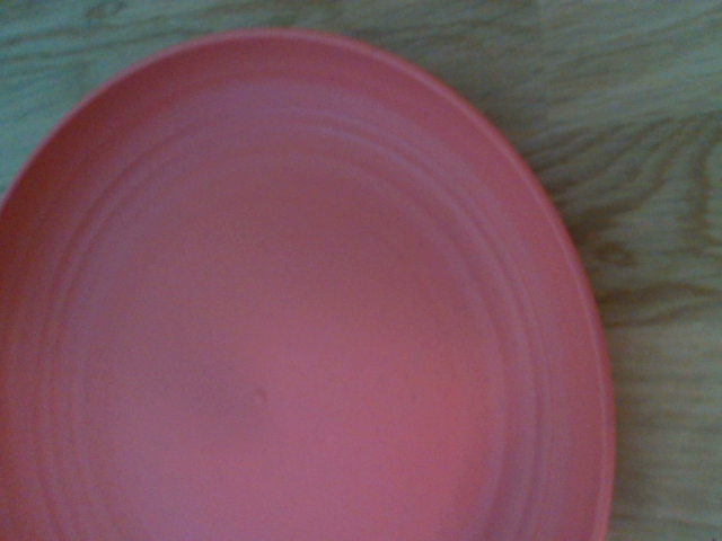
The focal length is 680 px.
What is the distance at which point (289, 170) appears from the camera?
191 mm

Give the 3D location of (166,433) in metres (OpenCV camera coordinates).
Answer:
(-0.057, 0.050, 0.201)

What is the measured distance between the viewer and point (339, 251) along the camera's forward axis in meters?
0.185

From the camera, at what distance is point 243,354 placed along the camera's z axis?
194 mm

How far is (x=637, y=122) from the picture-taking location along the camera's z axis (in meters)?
0.164

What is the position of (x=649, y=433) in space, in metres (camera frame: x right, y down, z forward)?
(0.067, 0.039, 0.160)

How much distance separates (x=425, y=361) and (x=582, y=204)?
0.055 metres

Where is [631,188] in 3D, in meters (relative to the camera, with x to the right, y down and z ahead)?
(0.064, -0.018, 0.164)

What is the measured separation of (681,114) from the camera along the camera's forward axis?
0.161 meters

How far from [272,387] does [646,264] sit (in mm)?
102

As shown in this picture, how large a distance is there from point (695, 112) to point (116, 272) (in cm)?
16.3

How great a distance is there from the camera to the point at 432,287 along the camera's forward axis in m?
0.176

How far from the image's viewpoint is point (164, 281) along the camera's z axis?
20.5 cm

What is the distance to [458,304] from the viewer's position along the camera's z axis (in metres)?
0.173

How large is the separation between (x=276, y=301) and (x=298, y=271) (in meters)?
0.011

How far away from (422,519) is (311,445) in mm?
35

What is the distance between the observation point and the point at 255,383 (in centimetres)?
19.2

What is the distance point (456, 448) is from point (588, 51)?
0.339 ft
